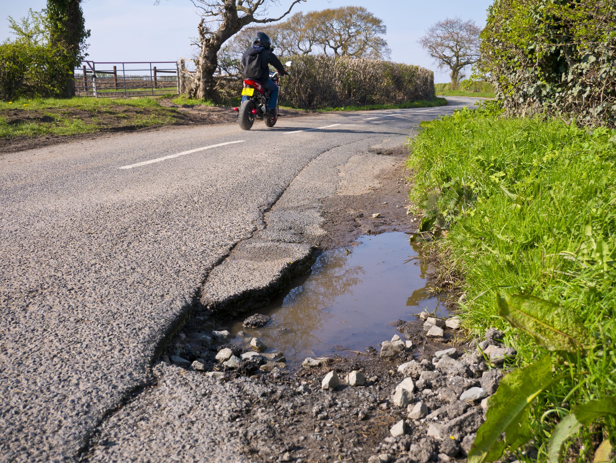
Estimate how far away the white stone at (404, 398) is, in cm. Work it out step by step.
Opposite edges: (392, 397), (414, 397)
True span ≈ 9.0 cm
Apparent span = 414 - 392 = 22 px
Focal length ≈ 450 px
Distance = focal length × true span / apparent span = 450 × 9.0 / 22 = 184.1 cm
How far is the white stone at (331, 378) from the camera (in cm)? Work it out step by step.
Opposite edges: (332, 370), (332, 388)
True span ≈ 7.7 cm
Apparent span = 388 - 370 = 18 px
Distance = focal length × true span / apparent span = 450 × 7.7 / 18 = 192.5 cm
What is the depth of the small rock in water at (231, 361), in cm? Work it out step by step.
Opposite edges: (223, 364), (241, 360)
True span ≈ 8.9 cm
Apparent span = √((241 - 223)² + (364 - 360)²) = 18 px
Distance = focal length × true span / apparent span = 450 × 8.9 / 18 = 222.5 cm
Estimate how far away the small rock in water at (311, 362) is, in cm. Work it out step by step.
Opposite edges: (301, 364), (320, 363)
True span ≈ 9.2 cm
Apparent span = √((320 - 301)² + (364 - 363)²) = 19 px
Distance = focal length × true span / apparent span = 450 × 9.2 / 19 = 217.9 cm
